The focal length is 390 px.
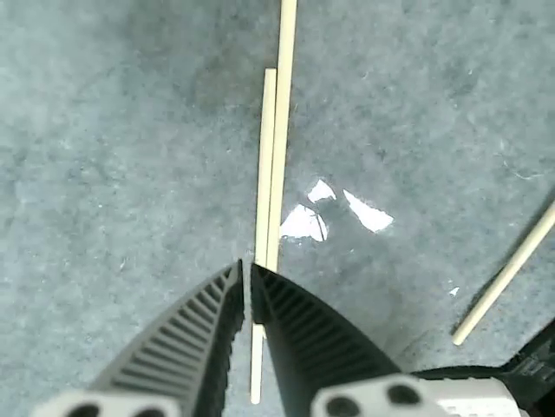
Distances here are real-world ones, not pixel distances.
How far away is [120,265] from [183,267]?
0.104 ft

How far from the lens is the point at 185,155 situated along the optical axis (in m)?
0.176

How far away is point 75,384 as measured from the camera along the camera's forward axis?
23.7 cm

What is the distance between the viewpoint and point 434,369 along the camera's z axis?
9.50 inches

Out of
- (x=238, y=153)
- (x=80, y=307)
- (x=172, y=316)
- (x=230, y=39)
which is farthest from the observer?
(x=80, y=307)

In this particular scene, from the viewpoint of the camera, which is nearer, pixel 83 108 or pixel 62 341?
pixel 83 108

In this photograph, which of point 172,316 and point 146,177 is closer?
point 172,316

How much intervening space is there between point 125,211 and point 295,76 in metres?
0.101

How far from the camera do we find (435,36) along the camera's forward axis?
15.8 centimetres

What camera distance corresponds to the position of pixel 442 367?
24.1cm

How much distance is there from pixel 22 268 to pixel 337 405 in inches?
7.46

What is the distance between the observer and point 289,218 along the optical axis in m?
0.192

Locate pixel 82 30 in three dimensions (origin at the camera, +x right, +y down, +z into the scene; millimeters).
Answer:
(-75, -69, 153)

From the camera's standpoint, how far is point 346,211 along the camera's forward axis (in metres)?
0.192

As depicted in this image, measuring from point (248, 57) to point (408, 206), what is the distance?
102 millimetres

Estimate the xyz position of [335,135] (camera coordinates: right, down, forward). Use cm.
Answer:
(2.6, -3.3, 17.5)

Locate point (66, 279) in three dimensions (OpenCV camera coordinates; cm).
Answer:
(-10.9, 3.6, 20.3)

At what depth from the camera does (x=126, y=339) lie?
0.223 meters

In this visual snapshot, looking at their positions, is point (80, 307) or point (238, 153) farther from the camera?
point (80, 307)

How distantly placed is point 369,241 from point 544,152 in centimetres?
8.9

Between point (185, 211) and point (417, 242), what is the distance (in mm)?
118

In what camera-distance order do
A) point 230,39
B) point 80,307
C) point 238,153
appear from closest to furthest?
point 230,39
point 238,153
point 80,307

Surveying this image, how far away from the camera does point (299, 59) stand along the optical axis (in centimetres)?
16.0
